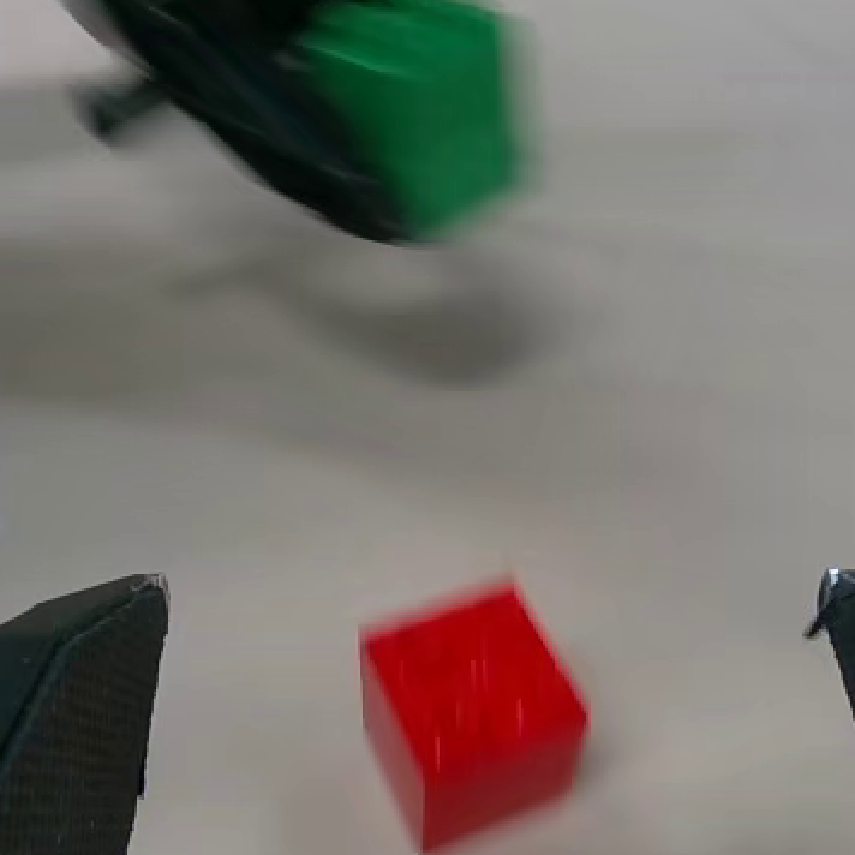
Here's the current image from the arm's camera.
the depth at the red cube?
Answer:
About 0.161 metres from the camera.
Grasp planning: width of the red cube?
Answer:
Approximately 0.039 metres.
